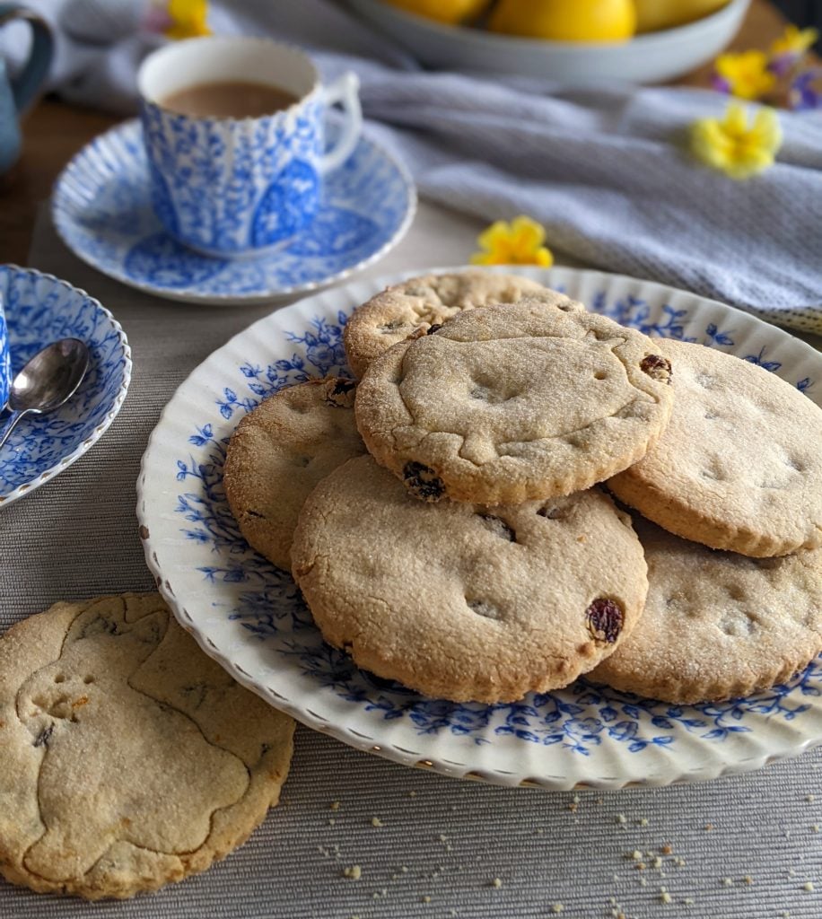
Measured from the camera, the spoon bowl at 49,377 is 48 centimeters away.
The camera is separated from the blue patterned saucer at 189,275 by 56 centimeters.
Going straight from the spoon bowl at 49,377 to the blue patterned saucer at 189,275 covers 9 centimeters.
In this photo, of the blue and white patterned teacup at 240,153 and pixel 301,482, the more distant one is the blue and white patterned teacup at 240,153.
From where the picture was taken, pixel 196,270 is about 56 centimeters away.
